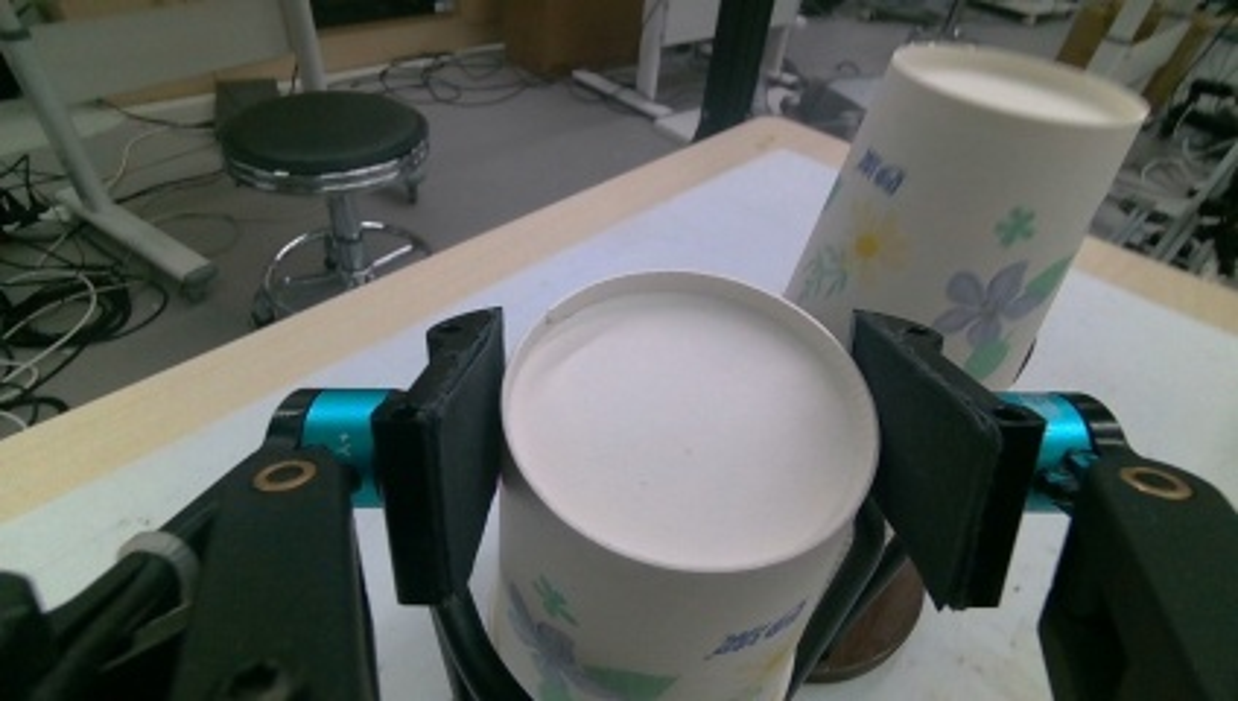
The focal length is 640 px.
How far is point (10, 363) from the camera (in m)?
1.134
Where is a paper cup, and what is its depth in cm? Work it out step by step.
Position in the image: (994, 138)
Endpoints: (851, 150), (1068, 258)
Span in the image = sqrt((1068 - 851)^2 + (258 - 150)^2) = 242 px
Actual span ≈ 5.3 cm
Depth = focal length * actual span / span in the image = 640 * 5.3 / 242 = 14.0 cm
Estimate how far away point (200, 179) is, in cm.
166.4
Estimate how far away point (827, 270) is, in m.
0.164
